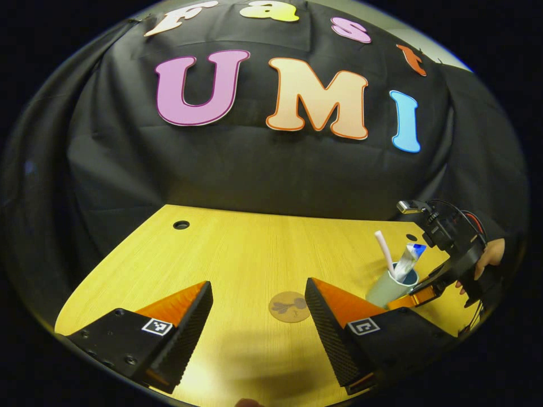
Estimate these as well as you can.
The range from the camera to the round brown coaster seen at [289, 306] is 306 mm.
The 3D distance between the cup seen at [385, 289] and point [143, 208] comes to 814 mm.
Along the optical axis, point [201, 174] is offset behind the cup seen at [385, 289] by 310 mm.
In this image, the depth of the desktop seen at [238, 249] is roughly 477 mm.
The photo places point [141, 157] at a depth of 504 mm.
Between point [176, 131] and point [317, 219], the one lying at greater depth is point [317, 219].
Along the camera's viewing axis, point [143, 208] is 584 mm out.
